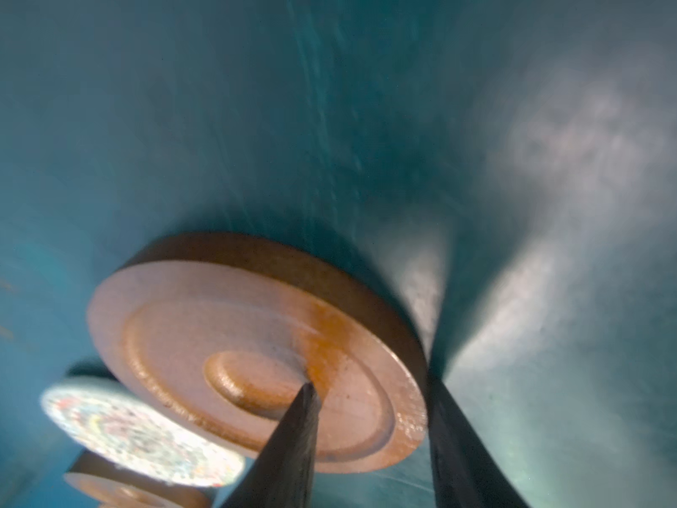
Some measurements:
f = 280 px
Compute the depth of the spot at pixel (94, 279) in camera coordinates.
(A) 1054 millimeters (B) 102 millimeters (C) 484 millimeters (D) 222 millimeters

(B) 102 millimeters

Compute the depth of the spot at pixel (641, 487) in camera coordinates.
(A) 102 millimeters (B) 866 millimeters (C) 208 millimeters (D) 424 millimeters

(A) 102 millimeters

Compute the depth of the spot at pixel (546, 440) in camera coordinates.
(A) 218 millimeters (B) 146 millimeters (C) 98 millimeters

(C) 98 millimeters

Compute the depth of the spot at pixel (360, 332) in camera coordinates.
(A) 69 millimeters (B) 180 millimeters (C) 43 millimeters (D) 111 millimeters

(A) 69 millimeters

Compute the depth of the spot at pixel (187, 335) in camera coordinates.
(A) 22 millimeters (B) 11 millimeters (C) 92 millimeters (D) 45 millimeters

(C) 92 millimeters

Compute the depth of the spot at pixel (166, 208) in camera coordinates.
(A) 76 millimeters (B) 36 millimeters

(A) 76 millimeters

